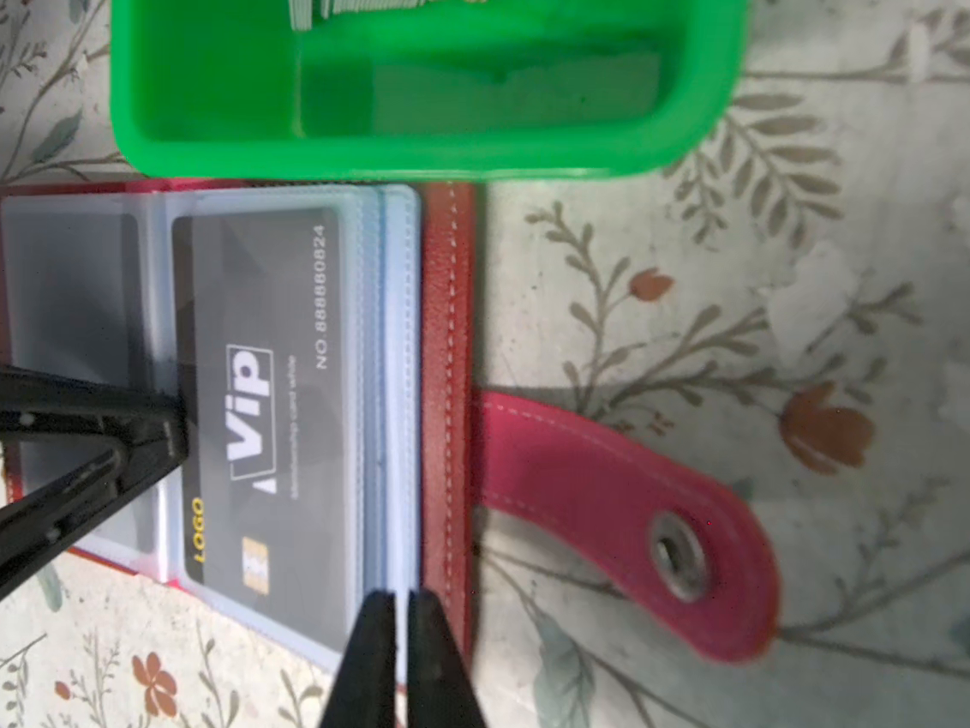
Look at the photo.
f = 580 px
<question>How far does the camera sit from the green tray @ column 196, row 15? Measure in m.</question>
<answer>0.106 m</answer>
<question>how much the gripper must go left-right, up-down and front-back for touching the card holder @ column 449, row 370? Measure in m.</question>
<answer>Right: 0.010 m / up: 0.025 m / forward: 0.031 m</answer>
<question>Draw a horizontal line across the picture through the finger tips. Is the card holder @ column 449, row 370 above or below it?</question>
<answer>Above</answer>
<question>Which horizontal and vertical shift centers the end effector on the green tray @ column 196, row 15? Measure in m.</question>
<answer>Left: 0.036 m / up: 0.083 m</answer>
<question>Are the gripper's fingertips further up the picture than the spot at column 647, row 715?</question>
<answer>Yes</answer>
